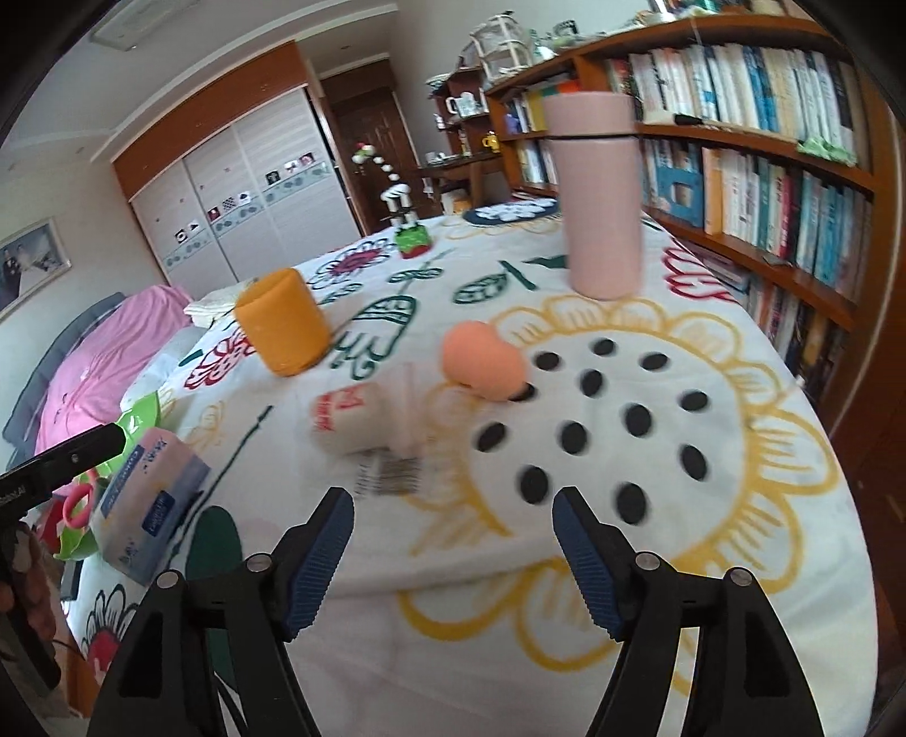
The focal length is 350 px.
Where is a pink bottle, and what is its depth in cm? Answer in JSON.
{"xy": [589, 126], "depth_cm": 15.5}
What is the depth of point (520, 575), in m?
0.129
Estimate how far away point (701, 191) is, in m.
0.544
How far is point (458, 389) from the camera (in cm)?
21.7
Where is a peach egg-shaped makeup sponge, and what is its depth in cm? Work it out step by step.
Pixel: (476, 359)
Opposite edges: (443, 339), (525, 381)
Size in the image = sqrt((525 - 443)**2 + (381 - 339)**2) = 92 px
Real size ~ 5.4 cm
Distance = focal length * real size / size in the image = 350 * 5.4 / 92 = 20.5 cm
